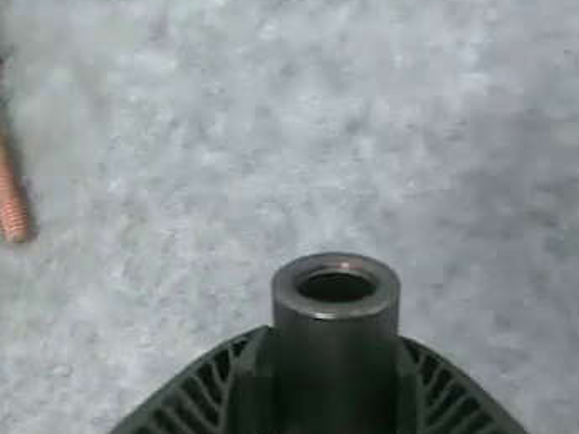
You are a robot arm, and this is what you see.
Q1. does the point at (x=445, y=346) sit closer to the lens than the point at (x=91, y=17) does
A1. yes

Q2. Estimate the distance from the camera to the point at (x=131, y=359).
A2. about 25.3 centimeters

Q3. I want to know how far the point at (x=428, y=215) is from the camera.
A3. about 25.3 centimeters

Q4. Less than 50 centimeters from the camera: is that where the point at (x=408, y=109) is?
A4. yes

